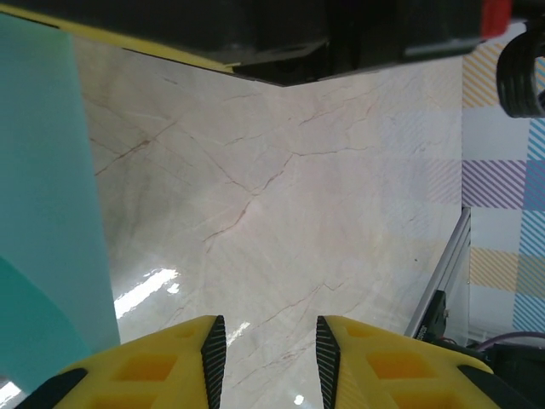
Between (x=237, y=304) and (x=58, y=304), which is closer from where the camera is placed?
(x=58, y=304)

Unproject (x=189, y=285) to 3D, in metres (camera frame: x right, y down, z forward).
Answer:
(-0.030, 0.031, 0.129)

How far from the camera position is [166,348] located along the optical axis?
70mm

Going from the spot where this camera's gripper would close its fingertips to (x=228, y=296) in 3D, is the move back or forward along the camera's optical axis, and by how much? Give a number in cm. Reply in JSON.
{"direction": "forward", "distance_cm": 5.4}

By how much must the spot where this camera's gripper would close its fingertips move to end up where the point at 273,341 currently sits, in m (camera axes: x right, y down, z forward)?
(0.002, 0.036, 0.083)

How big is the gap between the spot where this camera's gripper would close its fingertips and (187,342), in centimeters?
2.8

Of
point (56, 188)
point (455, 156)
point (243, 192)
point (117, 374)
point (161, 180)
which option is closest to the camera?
point (117, 374)

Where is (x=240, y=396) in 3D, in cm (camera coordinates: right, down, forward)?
(-1.3, 9.1, 15.9)

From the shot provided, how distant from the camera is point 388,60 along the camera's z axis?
0.042 metres

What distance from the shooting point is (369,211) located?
0.254 metres

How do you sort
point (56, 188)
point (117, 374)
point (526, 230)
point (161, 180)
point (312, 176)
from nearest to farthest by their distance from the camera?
point (117, 374), point (56, 188), point (161, 180), point (312, 176), point (526, 230)

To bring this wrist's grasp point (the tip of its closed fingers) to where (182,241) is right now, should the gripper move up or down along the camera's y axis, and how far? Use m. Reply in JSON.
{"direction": "up", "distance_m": 0.022}

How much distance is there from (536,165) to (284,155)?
52.7 centimetres

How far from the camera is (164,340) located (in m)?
0.073

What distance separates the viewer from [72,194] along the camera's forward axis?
0.308 feet

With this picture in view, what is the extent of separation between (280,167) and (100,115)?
0.088m

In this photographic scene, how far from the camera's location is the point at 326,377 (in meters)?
0.081

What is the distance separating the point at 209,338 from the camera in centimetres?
7.4

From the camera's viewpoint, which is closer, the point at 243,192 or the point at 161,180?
the point at 161,180

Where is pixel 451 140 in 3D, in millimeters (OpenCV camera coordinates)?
(244, -87, 439)

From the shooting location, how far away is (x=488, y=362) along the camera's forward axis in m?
0.348

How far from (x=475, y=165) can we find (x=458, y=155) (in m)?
0.106

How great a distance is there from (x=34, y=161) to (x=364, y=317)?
0.248 meters

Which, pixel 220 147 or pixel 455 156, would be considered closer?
pixel 220 147

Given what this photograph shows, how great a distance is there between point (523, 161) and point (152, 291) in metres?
0.599

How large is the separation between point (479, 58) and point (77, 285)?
1.945 feet

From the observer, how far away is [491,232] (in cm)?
59.1
